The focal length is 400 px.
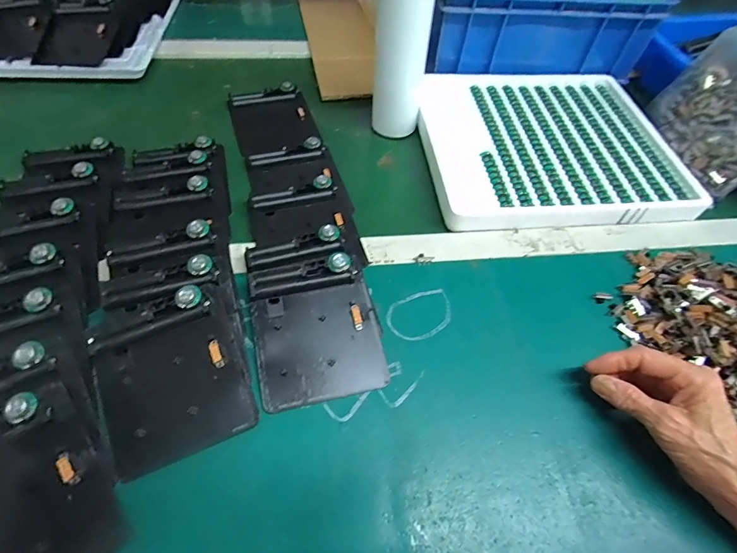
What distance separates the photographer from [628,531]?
0.30 meters

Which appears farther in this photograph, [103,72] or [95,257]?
[103,72]

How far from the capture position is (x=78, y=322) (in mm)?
354

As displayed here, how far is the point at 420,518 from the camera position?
0.30 metres

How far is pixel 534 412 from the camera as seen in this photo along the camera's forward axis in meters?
0.35

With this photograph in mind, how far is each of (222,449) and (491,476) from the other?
0.21 metres

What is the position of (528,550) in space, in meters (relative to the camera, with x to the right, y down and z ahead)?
(0.117, 0.200, 0.294)

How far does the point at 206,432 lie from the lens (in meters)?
0.32

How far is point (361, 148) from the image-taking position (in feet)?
1.82

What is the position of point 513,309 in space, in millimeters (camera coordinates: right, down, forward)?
(148, 33, 414)

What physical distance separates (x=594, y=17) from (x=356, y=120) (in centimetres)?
37.1

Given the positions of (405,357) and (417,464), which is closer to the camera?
(417,464)

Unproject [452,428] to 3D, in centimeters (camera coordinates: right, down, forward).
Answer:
(7.0, 12.8, 33.8)

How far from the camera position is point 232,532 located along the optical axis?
0.29 meters

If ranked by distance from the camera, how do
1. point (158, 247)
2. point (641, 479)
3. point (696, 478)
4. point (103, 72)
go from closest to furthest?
point (696, 478) → point (641, 479) → point (158, 247) → point (103, 72)

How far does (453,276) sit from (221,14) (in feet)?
2.27

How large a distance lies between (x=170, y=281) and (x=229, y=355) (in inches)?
3.66

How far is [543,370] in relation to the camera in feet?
1.24

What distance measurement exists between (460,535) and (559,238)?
0.33 metres

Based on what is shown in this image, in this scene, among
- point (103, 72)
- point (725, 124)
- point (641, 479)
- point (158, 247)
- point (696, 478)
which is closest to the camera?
point (696, 478)

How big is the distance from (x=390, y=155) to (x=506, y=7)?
0.859ft

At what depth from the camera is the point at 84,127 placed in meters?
0.54

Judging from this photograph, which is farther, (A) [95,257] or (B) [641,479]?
(A) [95,257]
